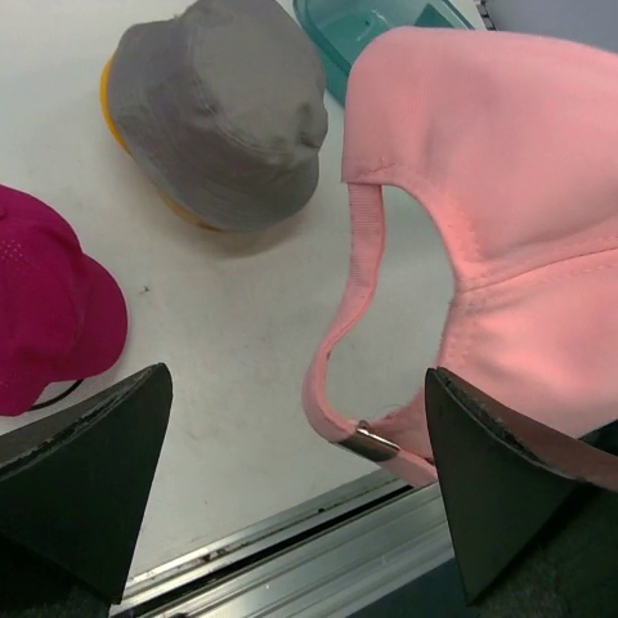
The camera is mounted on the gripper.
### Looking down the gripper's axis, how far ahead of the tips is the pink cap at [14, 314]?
~12.5 centimetres

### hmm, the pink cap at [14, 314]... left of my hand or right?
left

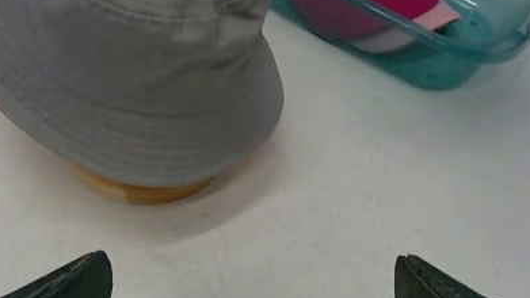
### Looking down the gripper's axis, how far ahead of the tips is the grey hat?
~17.4 centimetres

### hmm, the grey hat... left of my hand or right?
left

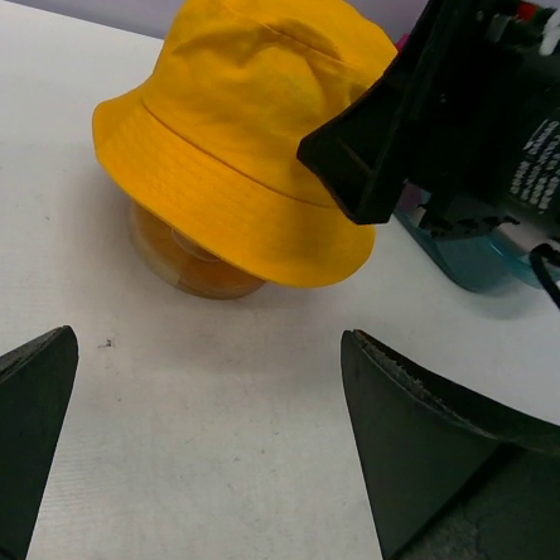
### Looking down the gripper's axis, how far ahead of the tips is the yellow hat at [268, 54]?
~19.2 centimetres

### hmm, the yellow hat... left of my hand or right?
right

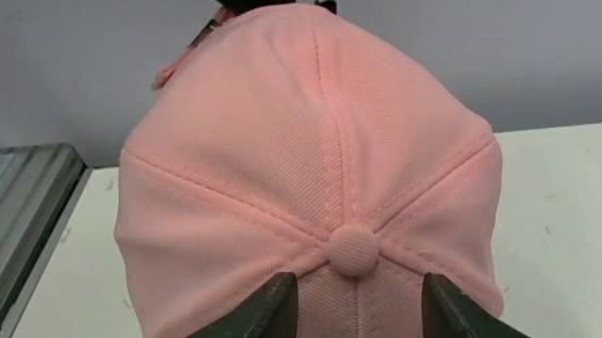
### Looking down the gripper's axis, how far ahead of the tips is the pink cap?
~3.4 centimetres

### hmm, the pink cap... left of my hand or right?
left

